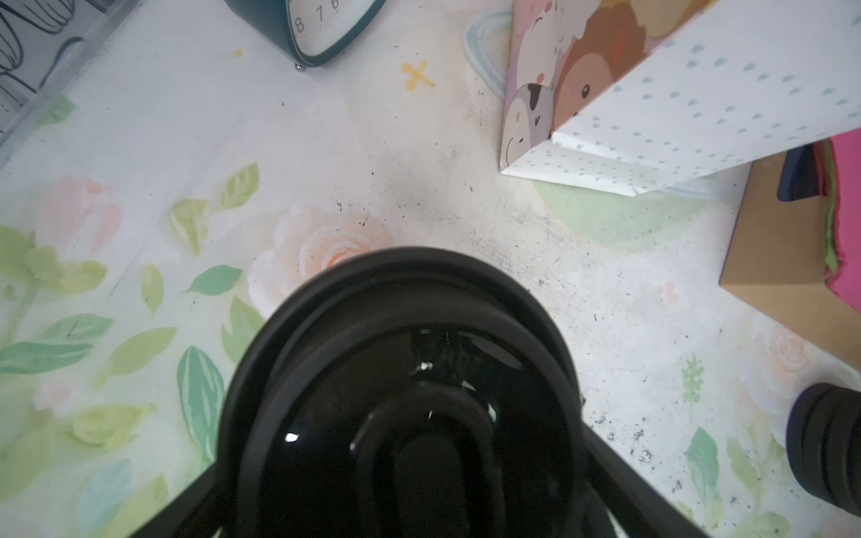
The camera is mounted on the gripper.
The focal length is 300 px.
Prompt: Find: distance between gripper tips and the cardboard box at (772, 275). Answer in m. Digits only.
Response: 0.285

